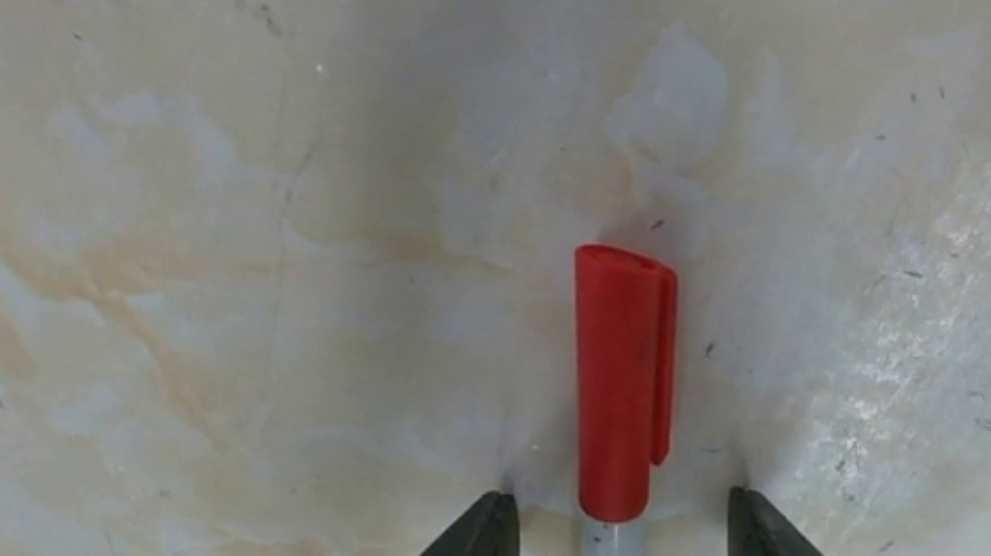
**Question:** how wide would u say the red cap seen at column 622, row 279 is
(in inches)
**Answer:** The width across the red cap seen at column 622, row 279 works out to 0.6 inches.

